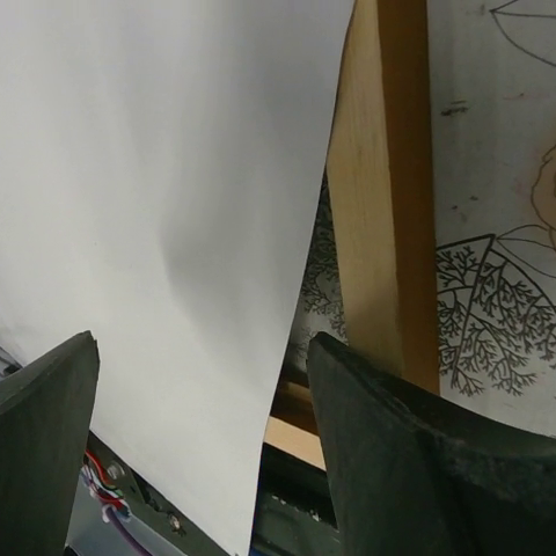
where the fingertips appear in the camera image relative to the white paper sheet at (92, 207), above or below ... below
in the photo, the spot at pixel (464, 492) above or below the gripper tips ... below
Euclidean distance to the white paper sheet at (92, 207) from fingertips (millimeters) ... 111
